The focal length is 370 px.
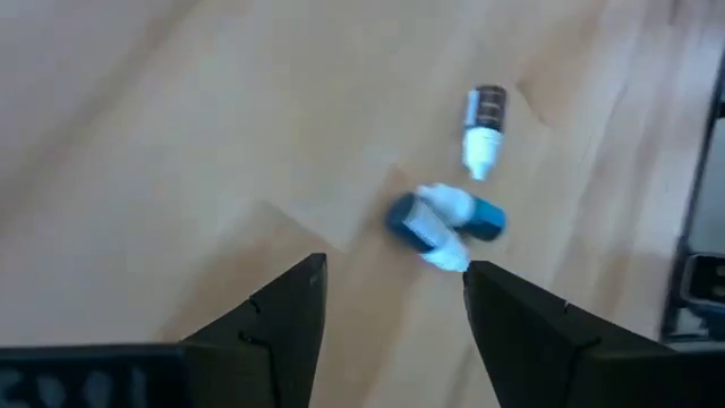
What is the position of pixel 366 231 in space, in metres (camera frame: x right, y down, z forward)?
(0.000, 0.012, 0.185)

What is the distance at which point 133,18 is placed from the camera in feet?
0.468

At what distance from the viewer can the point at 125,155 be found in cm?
13.3

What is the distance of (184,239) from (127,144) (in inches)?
1.59

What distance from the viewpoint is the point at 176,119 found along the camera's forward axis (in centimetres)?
14.3

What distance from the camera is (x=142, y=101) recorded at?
5.44 inches

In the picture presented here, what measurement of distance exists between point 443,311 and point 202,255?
0.435 ft

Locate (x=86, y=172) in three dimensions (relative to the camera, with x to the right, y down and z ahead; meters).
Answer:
(-0.097, -0.012, 0.126)

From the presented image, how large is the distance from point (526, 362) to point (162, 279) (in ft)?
0.405

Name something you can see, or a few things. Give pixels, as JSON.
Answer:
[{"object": "white cap", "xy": [483, 147]}]

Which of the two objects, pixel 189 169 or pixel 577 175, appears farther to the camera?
pixel 577 175

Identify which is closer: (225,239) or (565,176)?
(225,239)

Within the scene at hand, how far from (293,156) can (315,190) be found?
0.061 ft

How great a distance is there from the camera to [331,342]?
0.558ft

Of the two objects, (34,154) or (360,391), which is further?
(360,391)

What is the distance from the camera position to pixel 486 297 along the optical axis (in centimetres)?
9.1

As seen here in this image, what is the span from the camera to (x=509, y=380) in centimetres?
8.1

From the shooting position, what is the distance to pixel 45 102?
0.406 ft
